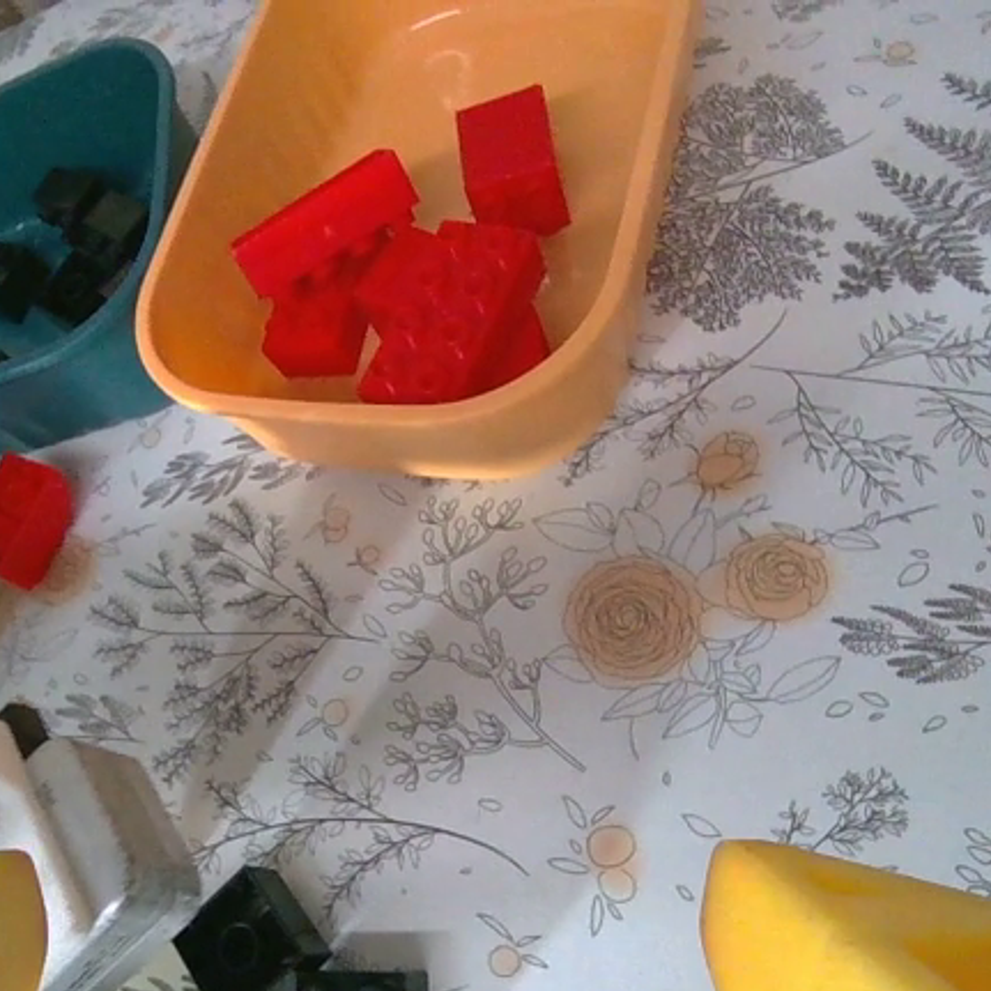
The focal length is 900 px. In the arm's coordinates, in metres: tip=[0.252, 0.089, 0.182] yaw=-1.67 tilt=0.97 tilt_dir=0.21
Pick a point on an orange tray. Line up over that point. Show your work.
Orange tray: at (339, 81)
Going straight down, the gripper lands at: (632, 950)
Error right in the image ~ -0.067 m
Error up in the image ~ 0.334 m
Image right, in the arm's axes = (cos(yaw), sin(yaw)) = (cos(-1.67), sin(-1.67)) = (-0.099, -0.995)
Image up, in the arm's axes = (-sin(yaw), cos(yaw)) = (0.995, -0.099)
Move = error right * image right + error up * image up = -0.067 * (-0.099, -0.995) + 0.334 * (0.995, -0.099) = (0.339, 0.034) m
Goal = tip + move = (0.252, 0.089) + (0.339, 0.034) = (0.591, 0.123) m
Distance to move = sqrt(0.339**2 + 0.034**2) = 0.341 m
Lined up before the move (within 0.02 m)? 0.341 >= 0.02, so no
